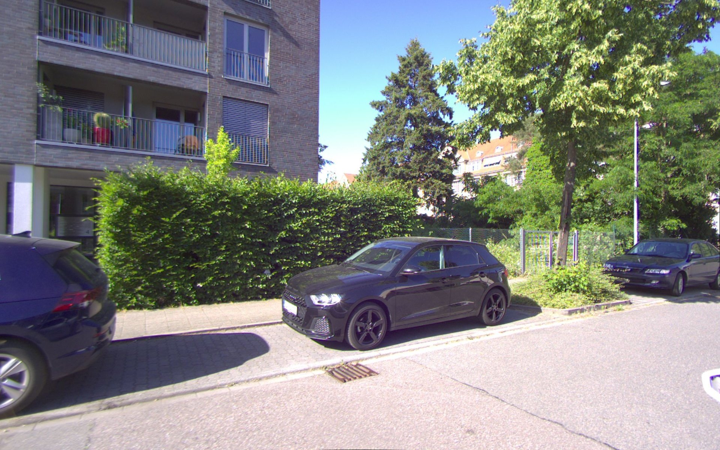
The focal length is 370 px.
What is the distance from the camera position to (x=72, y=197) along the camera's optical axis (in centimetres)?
1744

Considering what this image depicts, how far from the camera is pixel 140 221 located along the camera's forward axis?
6906 millimetres

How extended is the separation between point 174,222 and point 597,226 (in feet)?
60.6

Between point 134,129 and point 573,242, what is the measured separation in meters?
16.9

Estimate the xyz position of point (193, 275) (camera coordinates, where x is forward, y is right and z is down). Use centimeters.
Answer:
(730, -335, 91)

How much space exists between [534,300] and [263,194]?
6.22m

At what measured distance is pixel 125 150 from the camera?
11.7m

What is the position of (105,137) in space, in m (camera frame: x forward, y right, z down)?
(11.68, -8.14, -2.74)

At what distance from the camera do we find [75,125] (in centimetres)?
1270

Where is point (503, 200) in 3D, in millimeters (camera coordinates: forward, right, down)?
(21506, 8192, -1512)

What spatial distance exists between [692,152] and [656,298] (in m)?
10.3

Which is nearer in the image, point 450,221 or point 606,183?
point 606,183

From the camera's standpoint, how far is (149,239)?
6.84 meters

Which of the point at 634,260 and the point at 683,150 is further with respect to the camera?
the point at 683,150

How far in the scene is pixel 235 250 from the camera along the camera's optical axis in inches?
306

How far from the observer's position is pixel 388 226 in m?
9.44

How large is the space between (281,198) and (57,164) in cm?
774

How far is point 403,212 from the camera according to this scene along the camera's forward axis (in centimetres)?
958

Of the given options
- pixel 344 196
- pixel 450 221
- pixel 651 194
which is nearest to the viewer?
pixel 344 196

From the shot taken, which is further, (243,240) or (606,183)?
(606,183)

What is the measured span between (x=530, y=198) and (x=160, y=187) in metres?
17.4

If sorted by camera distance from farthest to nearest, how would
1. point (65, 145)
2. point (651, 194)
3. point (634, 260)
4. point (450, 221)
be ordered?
point (450, 221)
point (651, 194)
point (65, 145)
point (634, 260)

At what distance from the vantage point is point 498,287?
21.3 feet
